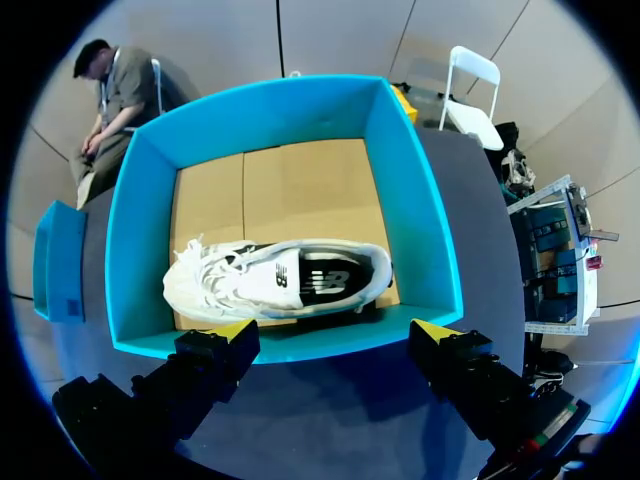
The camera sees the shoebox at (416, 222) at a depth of 21.7cm.
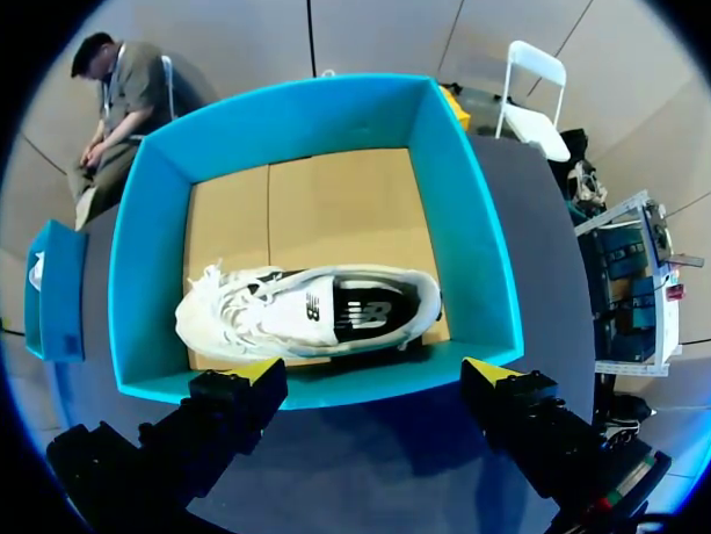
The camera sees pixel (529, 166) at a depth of 35.2cm.
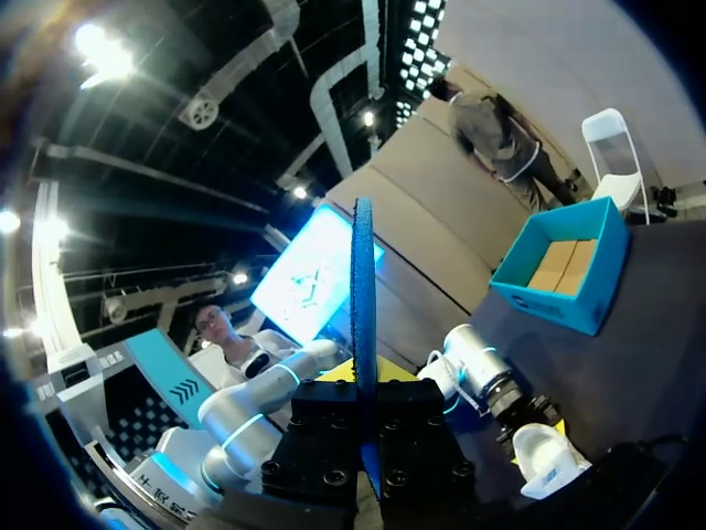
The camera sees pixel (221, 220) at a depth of 437.7cm.
